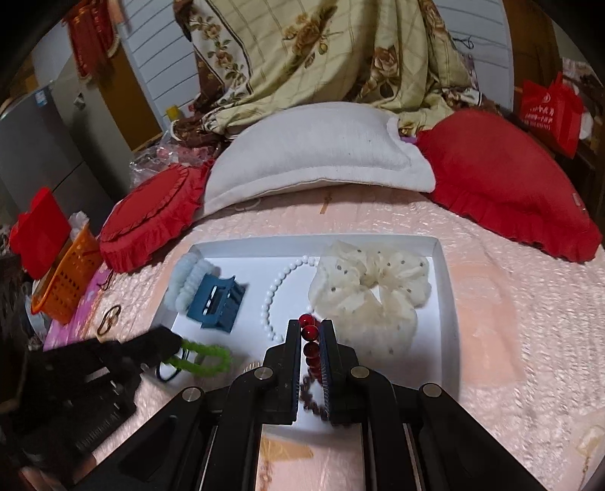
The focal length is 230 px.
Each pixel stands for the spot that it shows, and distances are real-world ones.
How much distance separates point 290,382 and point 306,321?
5.1 cm

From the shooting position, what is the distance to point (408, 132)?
54.2 cm

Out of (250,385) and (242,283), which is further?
(242,283)

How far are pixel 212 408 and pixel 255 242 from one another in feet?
0.821

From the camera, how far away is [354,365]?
8.6cm

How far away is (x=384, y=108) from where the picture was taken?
2.065 feet

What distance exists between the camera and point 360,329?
19.2 centimetres

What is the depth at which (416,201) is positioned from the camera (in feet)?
0.972

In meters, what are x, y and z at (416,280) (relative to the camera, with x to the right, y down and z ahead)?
(0.105, 0.011, 0.200)

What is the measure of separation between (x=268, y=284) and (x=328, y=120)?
0.271 m

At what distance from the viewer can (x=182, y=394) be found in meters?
0.063

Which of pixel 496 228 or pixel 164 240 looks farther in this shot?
pixel 164 240

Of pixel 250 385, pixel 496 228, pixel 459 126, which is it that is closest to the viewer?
pixel 250 385

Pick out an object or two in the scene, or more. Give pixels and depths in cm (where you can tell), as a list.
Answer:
- green bead bracelet (206, 357)
- orange basket (64, 286)
- white pillow (313, 150): 29.9 cm

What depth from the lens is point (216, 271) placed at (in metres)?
0.318

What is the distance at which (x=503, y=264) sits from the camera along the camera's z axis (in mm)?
209

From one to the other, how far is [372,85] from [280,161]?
579 mm

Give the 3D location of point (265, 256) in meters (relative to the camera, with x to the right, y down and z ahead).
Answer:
(-0.053, -0.016, 0.310)
